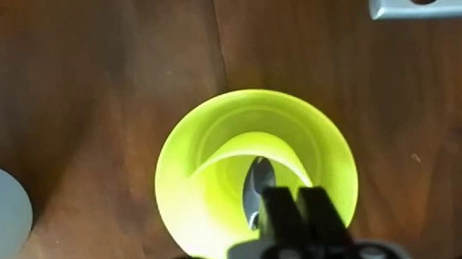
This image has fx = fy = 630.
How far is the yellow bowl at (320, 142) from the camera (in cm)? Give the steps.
Real size: about 11.8 cm
Edges: (156, 200), (345, 139)
Size in pixels = sqrt((345 - 156)^2 + (200 - 139)^2) = 199 px
Distance = focal length * real size / size in pixels = 630 * 11.8 / 199 = 37.4 cm
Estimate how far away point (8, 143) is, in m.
0.441
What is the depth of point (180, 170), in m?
0.399
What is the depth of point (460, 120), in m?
0.388
